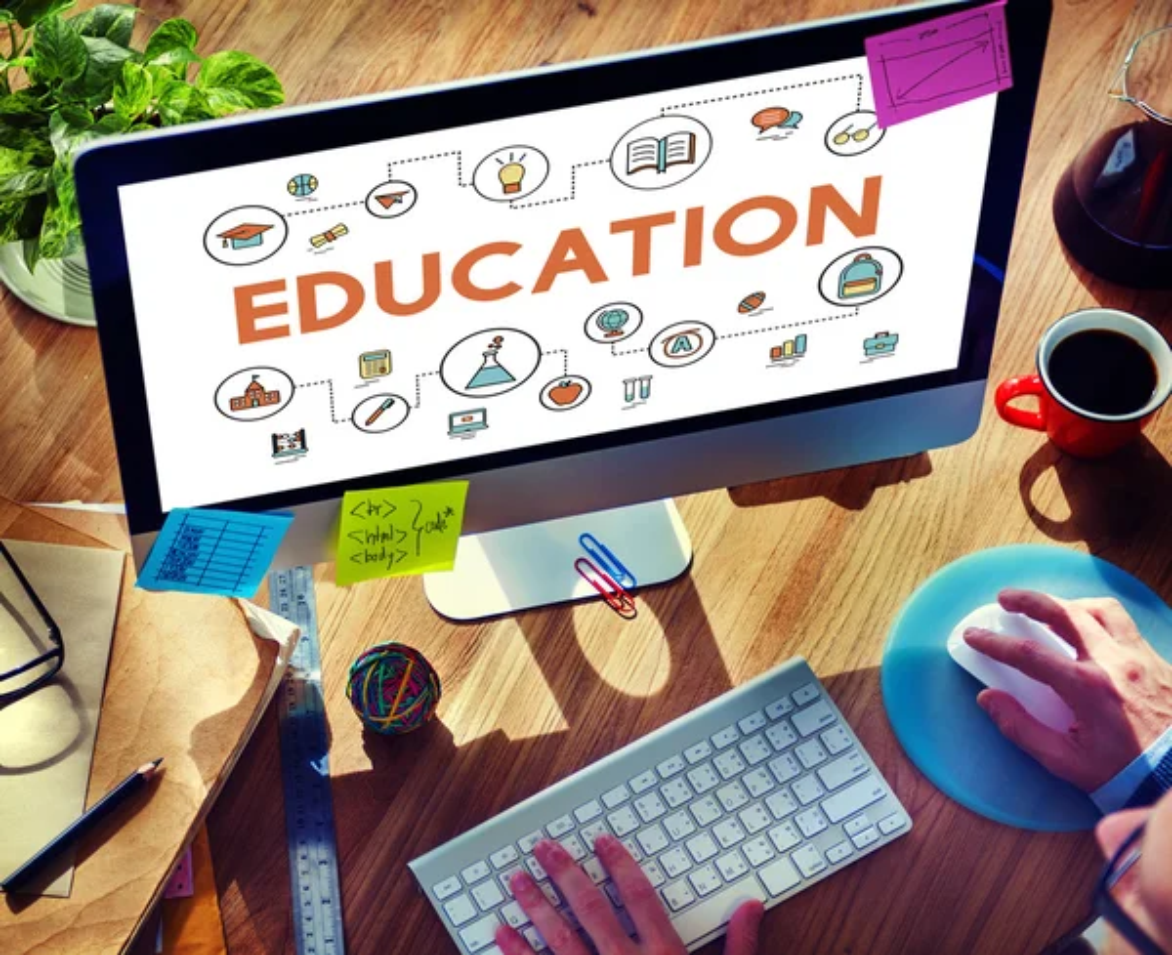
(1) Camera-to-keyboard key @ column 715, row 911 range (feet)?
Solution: Approx. 4.4 feet
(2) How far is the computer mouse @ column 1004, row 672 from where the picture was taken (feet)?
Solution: Approx. 4.6 feet
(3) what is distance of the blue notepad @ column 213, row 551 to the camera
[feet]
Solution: Approx. 4.2 feet
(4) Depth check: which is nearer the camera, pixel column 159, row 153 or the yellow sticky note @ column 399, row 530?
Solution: Pixel column 159, row 153
